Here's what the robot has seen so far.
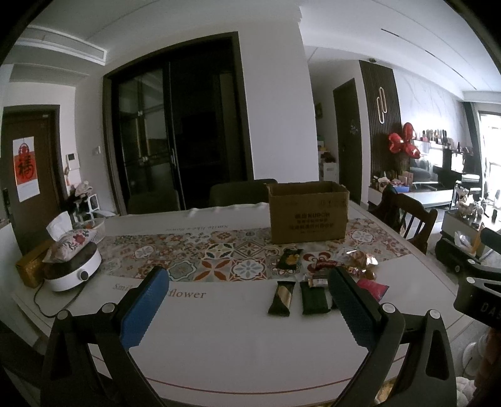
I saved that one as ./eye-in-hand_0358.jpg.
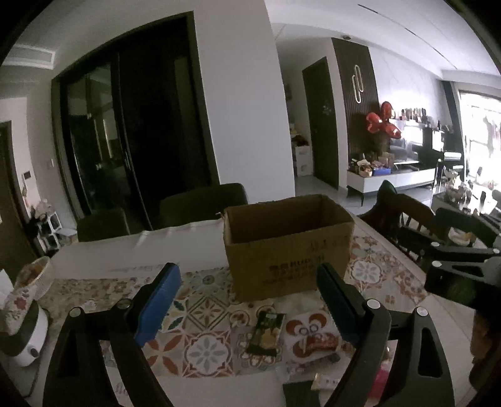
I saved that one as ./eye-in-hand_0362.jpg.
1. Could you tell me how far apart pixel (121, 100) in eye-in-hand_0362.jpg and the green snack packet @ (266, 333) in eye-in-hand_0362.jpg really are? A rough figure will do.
1808 mm
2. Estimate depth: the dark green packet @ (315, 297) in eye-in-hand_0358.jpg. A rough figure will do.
329 mm
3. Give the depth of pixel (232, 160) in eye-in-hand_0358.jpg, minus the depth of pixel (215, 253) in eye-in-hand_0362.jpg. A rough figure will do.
1222 mm
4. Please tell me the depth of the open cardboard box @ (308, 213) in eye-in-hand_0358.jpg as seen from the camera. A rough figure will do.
515 mm
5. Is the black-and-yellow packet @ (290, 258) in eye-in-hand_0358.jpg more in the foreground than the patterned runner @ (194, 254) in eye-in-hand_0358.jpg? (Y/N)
Y
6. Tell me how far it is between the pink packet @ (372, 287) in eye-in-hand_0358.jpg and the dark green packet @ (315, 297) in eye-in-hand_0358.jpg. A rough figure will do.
119 mm
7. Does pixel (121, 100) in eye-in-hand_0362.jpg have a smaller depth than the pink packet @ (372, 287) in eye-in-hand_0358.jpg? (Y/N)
N
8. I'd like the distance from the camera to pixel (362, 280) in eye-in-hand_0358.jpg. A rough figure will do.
334 mm
